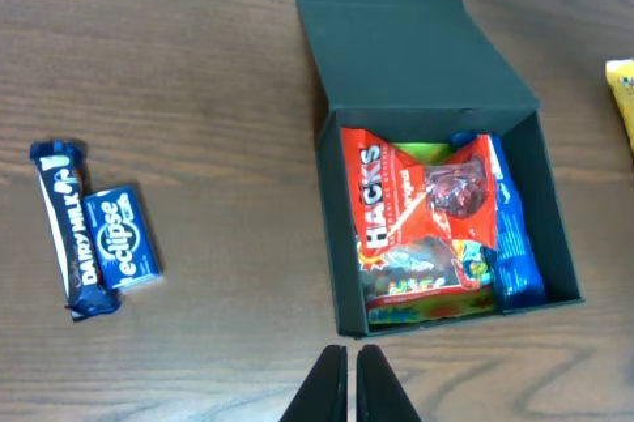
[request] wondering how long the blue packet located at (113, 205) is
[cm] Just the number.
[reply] 8.0
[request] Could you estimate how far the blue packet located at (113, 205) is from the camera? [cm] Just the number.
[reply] 33.8
